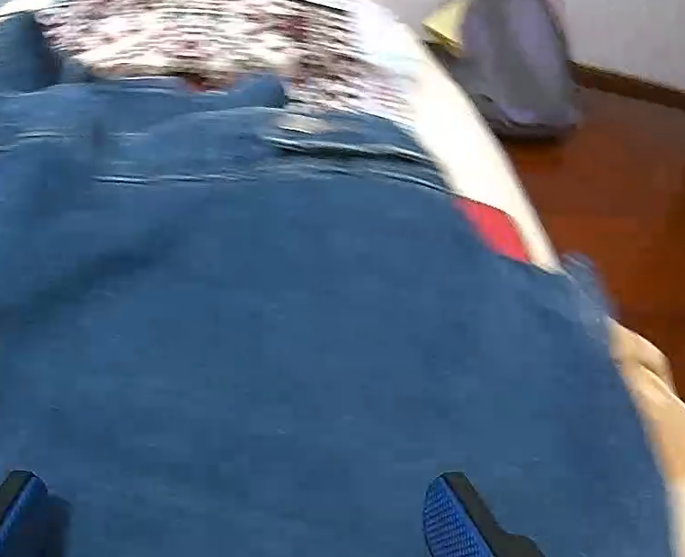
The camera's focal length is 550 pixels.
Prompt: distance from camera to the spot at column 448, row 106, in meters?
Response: 0.454 m

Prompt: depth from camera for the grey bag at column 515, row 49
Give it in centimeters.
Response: 121.2 cm

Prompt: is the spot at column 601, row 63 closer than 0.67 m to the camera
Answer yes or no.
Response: No

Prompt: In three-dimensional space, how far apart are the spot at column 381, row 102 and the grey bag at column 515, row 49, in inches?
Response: 38.8 in

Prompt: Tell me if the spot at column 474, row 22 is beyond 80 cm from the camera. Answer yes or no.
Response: Yes

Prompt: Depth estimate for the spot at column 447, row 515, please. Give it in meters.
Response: 0.103 m

